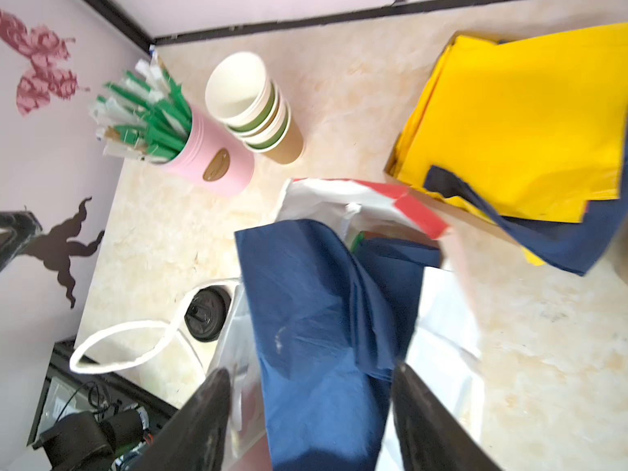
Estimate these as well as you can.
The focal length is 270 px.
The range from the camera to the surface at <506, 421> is 34 centimeters.
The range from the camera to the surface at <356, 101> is 46 centimeters.
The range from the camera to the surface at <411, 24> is 44 centimeters.
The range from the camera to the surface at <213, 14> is 59 centimeters.
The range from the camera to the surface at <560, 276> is 34 centimeters.
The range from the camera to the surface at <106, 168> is 68 centimeters.
